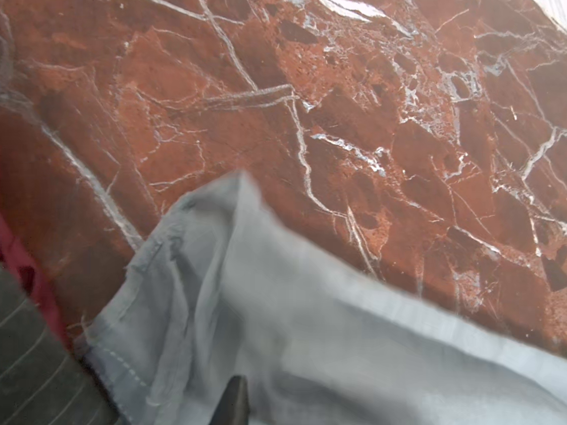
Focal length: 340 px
Between pixel (145, 157) and pixel (11, 399), the object deeper in the scene is pixel (145, 157).
The distance of pixel (378, 312) from pixel (11, 399) is about 15.9 centimeters.
The offset in depth of pixel (487, 112) relative to pixel (225, 143) is 9.4 centimeters.
